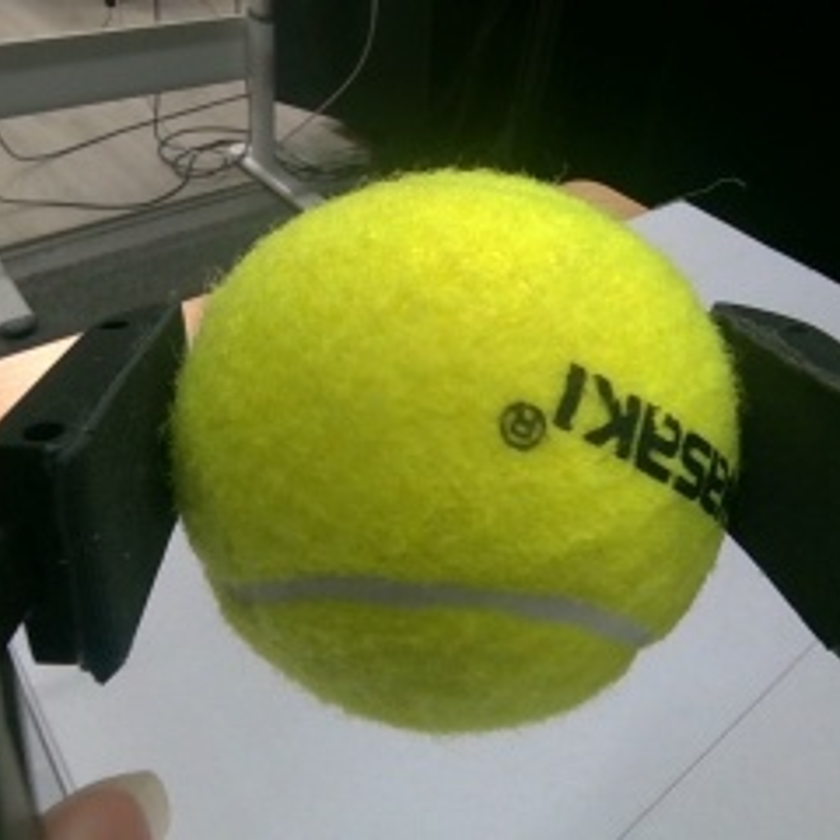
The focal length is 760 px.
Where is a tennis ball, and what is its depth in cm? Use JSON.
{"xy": [453, 414], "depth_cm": 7.8}
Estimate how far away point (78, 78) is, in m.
1.642
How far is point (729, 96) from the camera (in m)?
1.277
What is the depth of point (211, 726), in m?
0.282
